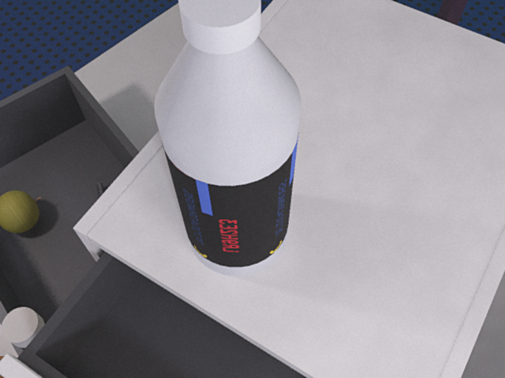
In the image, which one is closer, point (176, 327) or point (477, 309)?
point (477, 309)

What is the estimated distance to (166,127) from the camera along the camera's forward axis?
23.1 centimetres

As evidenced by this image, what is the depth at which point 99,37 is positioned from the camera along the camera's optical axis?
2067 mm

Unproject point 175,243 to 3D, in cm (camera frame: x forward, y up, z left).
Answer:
(35.3, -3.7, 5.1)

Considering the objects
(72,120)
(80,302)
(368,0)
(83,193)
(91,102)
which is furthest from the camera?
(72,120)

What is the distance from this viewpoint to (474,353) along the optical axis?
0.721 metres

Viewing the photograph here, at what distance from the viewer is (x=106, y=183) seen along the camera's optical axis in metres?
0.861

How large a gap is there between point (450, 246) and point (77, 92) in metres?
0.653

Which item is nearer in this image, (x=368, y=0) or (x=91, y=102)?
(x=368, y=0)

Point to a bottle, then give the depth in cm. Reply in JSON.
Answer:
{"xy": [230, 136], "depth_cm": 22.0}

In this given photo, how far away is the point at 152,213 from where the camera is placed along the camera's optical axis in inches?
14.37

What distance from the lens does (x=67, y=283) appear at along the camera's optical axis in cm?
77.5

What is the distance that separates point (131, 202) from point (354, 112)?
0.594ft

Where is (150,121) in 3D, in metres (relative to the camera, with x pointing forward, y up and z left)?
(0.928, 0.118, 0.179)

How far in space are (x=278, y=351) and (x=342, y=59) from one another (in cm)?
24.3

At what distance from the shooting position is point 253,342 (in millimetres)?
325

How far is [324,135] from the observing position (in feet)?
1.304

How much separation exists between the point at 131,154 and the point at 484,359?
561mm
